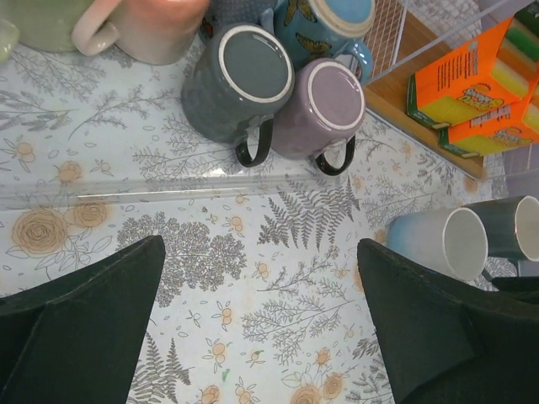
1. To put a marker next to the blue butterfly mug at (313,29) on the side nearest the pink mug at (154,31), should it go on the right or left of the blue butterfly mug at (313,29) in the photo?
left
2. If the pink mug at (154,31) rolls and bumps the blue butterfly mug at (313,29), does the blue butterfly mug at (313,29) get pushed left or right as the camera sees it?
right
3. If the gripper slid straight sideways into the purple mug at (322,114), which side of the purple mug at (322,114), as the camera sees it, would not take the hit, right or left?
right
4. With the picture turned half a revolution, where would the purple mug at (322,114) lie relative to the gripper, right or left?
left
